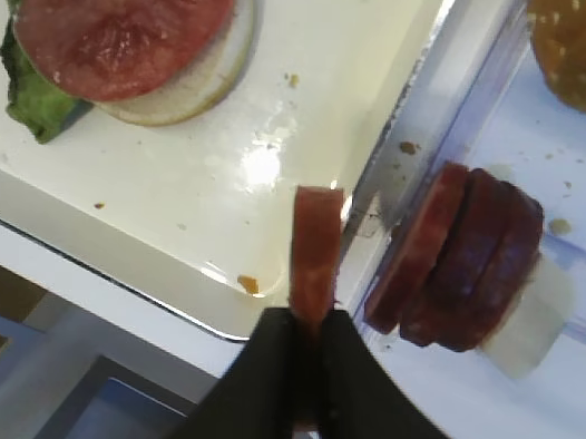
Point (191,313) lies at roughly 9.2 inches from the camera.
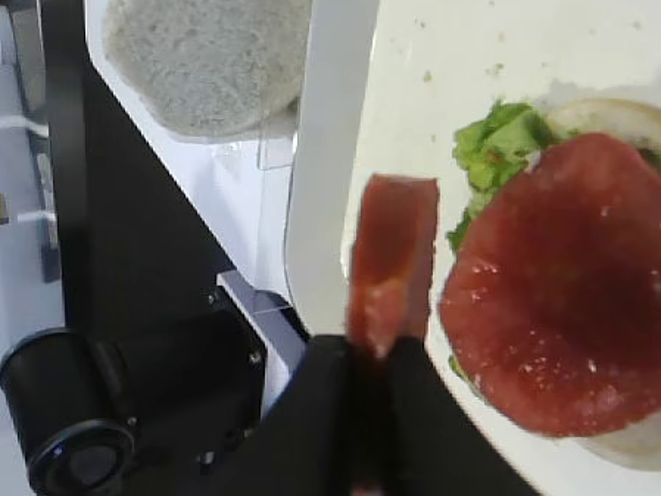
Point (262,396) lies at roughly 20.6 inches from the camera.
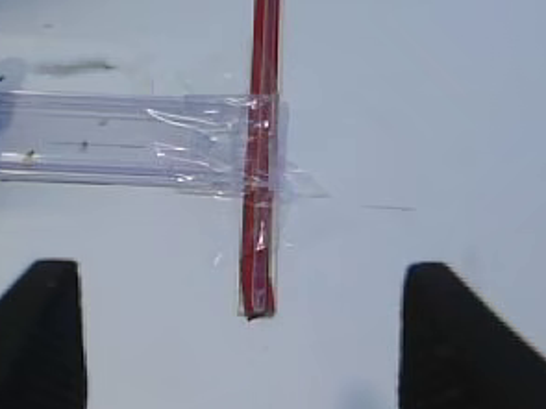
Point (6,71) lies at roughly 13.7 inches from the camera.
